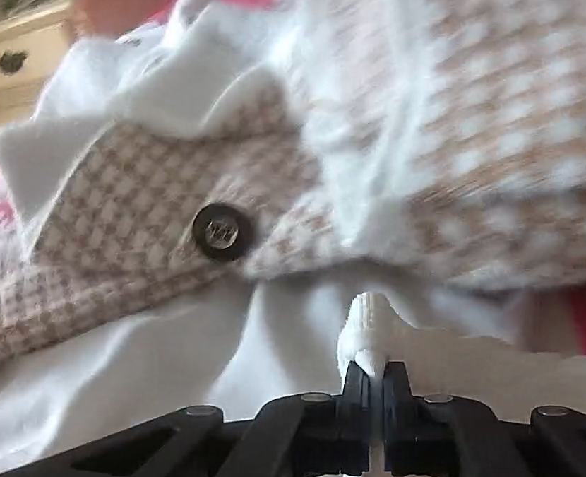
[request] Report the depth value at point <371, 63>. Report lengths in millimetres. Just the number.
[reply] 170
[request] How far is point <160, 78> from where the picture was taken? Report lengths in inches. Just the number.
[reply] 11
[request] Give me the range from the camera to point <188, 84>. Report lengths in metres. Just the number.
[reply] 0.28
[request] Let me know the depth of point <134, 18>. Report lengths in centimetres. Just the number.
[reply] 96
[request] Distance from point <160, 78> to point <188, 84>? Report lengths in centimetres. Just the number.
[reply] 2
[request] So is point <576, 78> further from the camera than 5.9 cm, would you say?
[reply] yes
